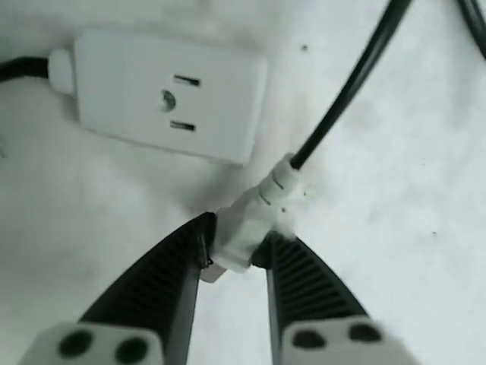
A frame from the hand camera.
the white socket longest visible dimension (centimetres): 6
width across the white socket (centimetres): 3
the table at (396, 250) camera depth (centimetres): 13
